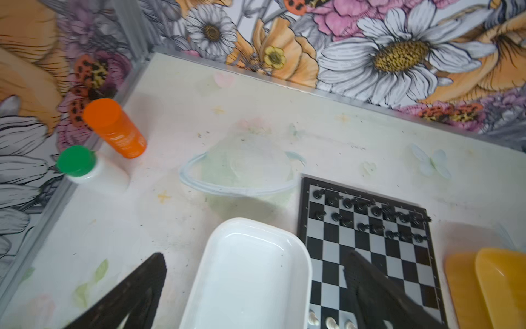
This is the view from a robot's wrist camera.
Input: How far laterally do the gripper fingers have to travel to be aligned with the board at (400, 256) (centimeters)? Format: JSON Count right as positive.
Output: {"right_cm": 28.4}
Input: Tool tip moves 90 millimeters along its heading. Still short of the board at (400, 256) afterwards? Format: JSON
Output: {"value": true}
